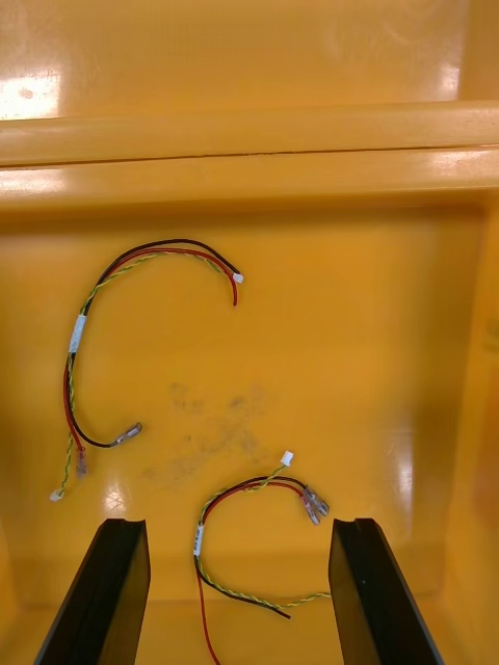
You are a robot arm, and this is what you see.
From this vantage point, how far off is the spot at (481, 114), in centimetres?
14.6 cm
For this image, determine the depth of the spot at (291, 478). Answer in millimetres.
264 mm
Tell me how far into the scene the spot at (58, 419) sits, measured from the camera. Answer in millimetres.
250 mm
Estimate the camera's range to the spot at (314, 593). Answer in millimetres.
291 mm
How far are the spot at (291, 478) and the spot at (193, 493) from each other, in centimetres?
6.4 cm
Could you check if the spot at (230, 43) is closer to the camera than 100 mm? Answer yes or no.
no
